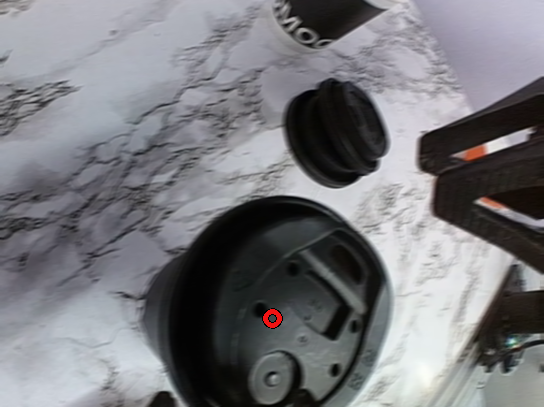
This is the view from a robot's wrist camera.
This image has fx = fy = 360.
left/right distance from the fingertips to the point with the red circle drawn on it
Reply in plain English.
I'd say 1.2cm right.
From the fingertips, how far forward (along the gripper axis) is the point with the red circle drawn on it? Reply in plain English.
About 2.1cm, forward only.
